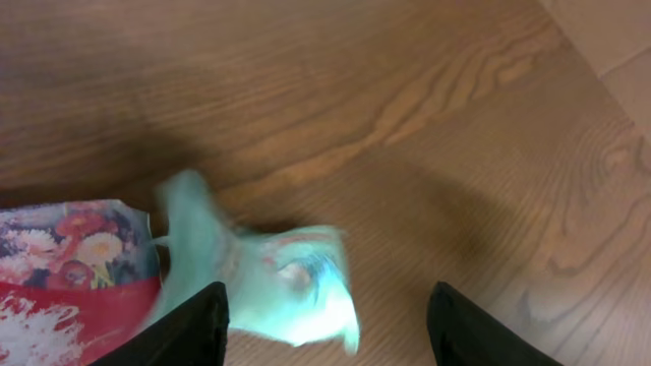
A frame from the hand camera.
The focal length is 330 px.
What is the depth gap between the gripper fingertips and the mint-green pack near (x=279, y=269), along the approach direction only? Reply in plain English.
About 89 mm.

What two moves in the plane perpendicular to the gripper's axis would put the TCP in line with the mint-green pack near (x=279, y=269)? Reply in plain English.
Move 29 mm to the left and 65 mm down.

